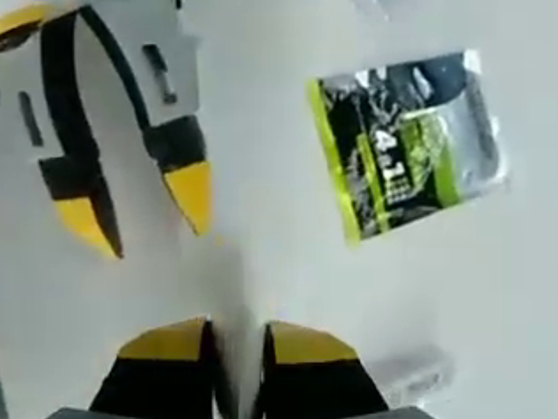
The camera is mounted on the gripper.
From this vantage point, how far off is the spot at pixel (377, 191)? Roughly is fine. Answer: approximately 26 centimeters
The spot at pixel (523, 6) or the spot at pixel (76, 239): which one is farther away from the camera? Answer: the spot at pixel (523, 6)
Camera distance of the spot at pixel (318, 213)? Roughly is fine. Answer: approximately 26 centimeters
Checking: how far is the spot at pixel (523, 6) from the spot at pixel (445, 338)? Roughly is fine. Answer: approximately 33 centimeters
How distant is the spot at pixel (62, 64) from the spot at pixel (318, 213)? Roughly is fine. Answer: approximately 18 centimeters
